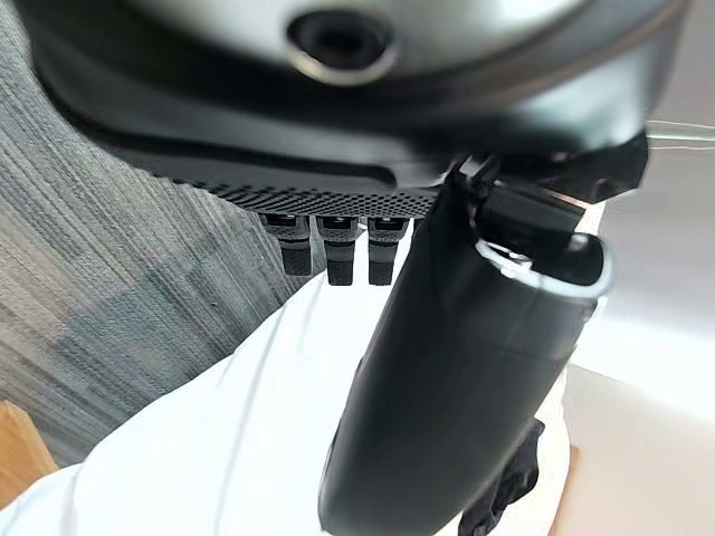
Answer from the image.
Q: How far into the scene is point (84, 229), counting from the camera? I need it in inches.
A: 23.6in.
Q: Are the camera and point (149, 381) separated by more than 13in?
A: Yes
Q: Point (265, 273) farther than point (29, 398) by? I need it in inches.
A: I'd say 12.9in.
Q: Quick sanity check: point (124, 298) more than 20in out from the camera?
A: Yes
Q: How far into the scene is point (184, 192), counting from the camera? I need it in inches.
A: It's roughly 27.9in from the lens.
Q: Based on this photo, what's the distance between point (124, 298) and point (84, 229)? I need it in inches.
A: Approximately 6.0in.
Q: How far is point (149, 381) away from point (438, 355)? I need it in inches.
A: It's about 35.5in.
